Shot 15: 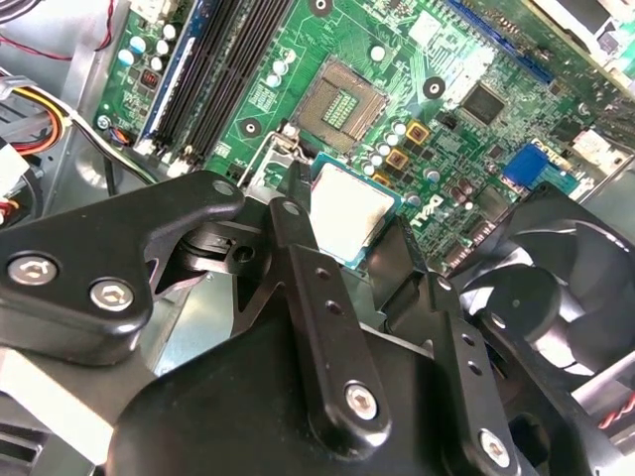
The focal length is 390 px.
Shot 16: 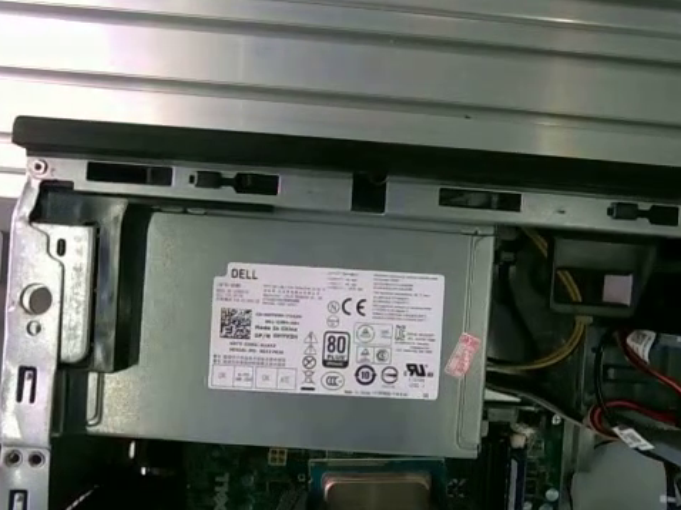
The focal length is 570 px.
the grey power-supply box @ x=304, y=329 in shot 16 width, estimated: 7.7 centimetres.
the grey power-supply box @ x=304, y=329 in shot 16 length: 11.4 centimetres.
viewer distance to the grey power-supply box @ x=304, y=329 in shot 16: 19.0 centimetres.
